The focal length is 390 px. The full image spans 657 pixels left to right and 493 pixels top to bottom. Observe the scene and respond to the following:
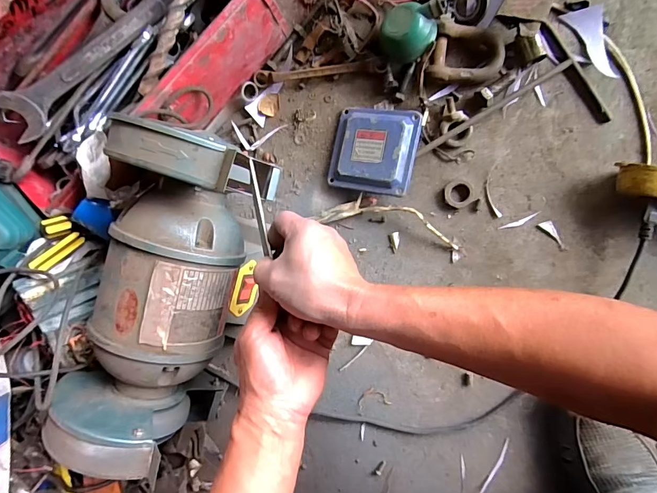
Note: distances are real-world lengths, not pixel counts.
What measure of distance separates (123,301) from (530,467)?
1.724 ft

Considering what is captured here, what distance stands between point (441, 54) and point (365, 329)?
374 millimetres

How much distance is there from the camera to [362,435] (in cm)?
53.8

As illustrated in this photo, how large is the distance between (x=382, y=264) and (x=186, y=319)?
0.266 metres

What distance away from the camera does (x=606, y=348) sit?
0.248 meters

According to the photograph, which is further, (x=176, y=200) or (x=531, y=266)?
(x=531, y=266)

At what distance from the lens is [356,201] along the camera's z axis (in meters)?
0.525

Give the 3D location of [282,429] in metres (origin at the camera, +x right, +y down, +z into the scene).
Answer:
(-0.040, 0.157, 0.335)

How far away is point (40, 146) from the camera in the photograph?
0.478m

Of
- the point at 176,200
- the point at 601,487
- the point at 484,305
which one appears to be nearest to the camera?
the point at 484,305

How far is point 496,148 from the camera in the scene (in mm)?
502

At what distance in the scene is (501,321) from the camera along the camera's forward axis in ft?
0.914

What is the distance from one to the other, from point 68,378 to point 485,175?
0.551 meters

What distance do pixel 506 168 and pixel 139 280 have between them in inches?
17.75

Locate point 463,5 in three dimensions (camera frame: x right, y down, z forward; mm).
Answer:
(174, -311, 500)

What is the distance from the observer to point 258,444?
32.5cm

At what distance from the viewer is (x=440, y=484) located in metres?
0.523

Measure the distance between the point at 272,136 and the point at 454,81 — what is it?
0.252 meters

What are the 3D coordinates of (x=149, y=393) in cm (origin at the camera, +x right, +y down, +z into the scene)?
(-19.4, 15.9, 41.9)

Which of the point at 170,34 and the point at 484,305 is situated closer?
the point at 484,305

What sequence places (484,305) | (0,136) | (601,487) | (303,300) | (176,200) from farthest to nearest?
1. (0,136)
2. (601,487)
3. (176,200)
4. (303,300)
5. (484,305)

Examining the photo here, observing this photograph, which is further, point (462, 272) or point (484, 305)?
point (462, 272)

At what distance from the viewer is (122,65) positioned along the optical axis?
1.568ft
